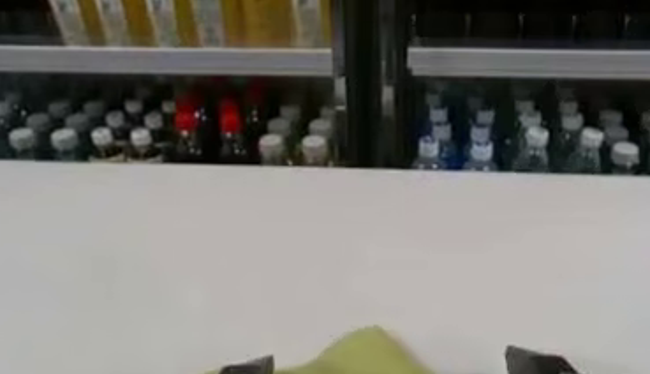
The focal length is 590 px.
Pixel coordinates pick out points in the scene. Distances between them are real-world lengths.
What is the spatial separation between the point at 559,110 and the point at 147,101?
737 mm

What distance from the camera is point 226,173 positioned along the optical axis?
38.1 centimetres

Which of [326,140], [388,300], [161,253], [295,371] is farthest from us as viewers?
[326,140]

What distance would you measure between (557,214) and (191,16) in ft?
2.334

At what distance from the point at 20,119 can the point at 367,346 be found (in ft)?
3.488

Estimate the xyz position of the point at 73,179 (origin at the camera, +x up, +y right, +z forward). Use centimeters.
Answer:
(0.4, -15.8, 38.7)

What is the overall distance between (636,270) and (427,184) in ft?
0.424

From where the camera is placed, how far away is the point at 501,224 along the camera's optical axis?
31.4 centimetres

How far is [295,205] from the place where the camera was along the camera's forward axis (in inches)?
13.52

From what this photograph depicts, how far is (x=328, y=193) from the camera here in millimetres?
353

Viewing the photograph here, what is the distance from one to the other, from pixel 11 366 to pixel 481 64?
0.708 metres

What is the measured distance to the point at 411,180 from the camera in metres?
0.359

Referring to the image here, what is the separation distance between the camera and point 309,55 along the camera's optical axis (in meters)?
0.855

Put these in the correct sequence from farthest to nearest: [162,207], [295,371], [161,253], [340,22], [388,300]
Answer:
1. [340,22]
2. [162,207]
3. [161,253]
4. [388,300]
5. [295,371]

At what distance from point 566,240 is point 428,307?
92mm

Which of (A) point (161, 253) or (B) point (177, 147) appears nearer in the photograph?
(A) point (161, 253)

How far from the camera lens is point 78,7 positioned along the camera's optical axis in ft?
2.998

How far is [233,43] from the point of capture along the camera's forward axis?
89.8 cm

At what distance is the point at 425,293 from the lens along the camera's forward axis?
0.269 meters

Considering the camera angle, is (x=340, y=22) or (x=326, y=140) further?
(x=326, y=140)

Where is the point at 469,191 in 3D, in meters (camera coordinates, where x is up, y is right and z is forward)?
(-0.003, 0.087, 0.344)

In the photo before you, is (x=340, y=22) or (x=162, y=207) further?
(x=340, y=22)

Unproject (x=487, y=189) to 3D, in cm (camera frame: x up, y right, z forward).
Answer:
(-0.2, 9.7, 34.4)
